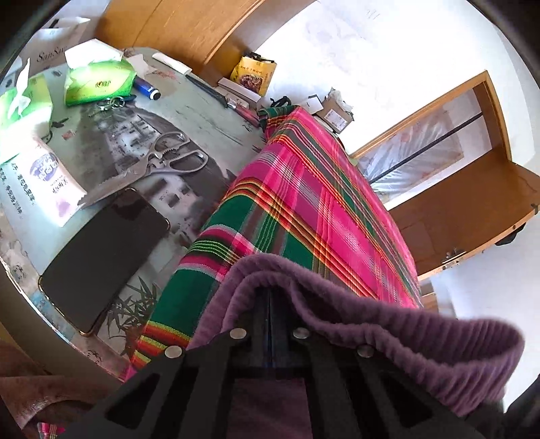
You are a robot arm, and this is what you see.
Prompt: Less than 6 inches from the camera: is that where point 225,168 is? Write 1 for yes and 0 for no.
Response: 0

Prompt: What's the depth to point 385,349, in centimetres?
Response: 6.1

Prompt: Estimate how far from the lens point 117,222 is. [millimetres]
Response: 185

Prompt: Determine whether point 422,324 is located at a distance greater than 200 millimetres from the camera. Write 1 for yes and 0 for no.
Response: 0

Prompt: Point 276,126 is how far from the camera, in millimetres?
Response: 471

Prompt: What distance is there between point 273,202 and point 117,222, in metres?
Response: 0.172

